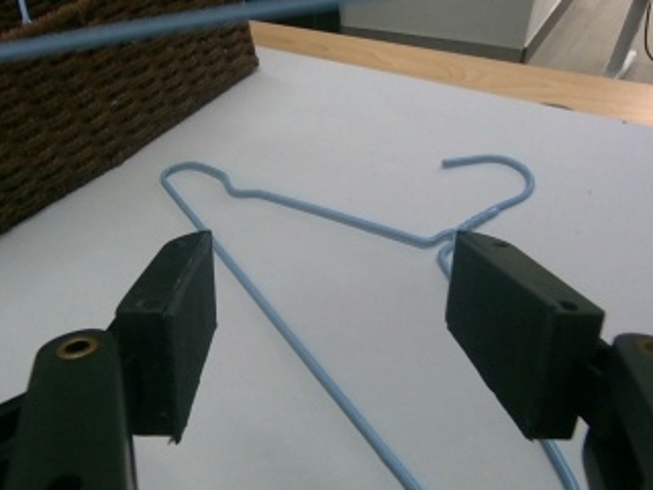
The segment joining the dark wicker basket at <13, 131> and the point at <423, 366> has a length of 0.310 m.
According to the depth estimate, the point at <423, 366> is 0.222 m from the camera.
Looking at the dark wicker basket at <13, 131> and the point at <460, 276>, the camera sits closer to the point at <460, 276>.
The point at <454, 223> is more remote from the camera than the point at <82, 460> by 0.240 m.
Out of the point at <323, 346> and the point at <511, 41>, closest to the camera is the point at <323, 346>.
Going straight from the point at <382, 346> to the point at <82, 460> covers 0.196 m.
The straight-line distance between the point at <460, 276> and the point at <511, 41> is 1.811 m.
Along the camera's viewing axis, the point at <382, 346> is 0.231 m out.
